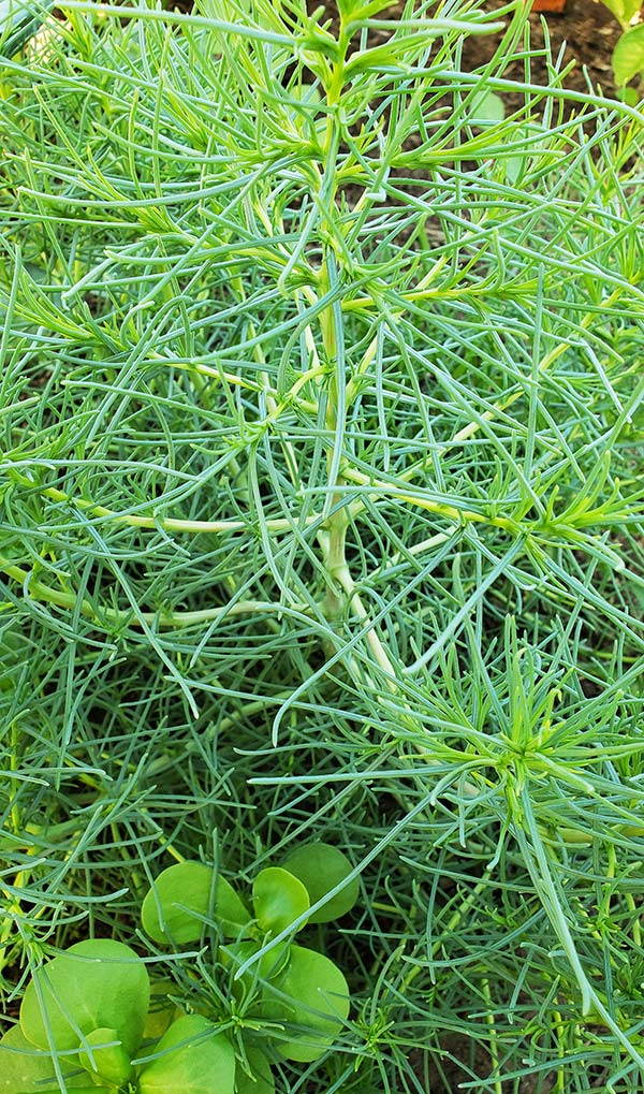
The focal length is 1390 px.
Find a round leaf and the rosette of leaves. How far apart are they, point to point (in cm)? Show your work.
Round leaf: pixel (88, 995), depth: about 29.8 cm
Rosette of leaves: pixel (246, 936), depth: about 31.1 cm
Gap across the image: about 3.5 cm
Depth gap = 31.1 - 29.8 = 1.3 cm
Total distance = sqrt(gap across the image^2 + depth gap^2) = sqrt(3.5^2 + 1.3^2) = 3.7 cm
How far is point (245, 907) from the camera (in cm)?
32.2
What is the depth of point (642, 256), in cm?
30.7
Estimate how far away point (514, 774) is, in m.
0.26
